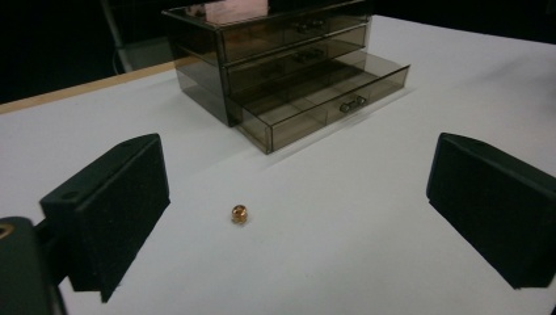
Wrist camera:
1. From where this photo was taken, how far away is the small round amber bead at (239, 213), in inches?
About 8.3 in from the camera.
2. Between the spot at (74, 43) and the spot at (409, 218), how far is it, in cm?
About 181.0 cm.
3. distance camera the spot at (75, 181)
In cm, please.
The camera is 6.3 cm from the spot at (75, 181).
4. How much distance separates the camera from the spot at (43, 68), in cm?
It's roughly 142.4 cm from the lens.
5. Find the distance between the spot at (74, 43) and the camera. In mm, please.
Its depth is about 1456 mm.
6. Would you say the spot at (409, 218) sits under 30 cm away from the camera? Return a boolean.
True
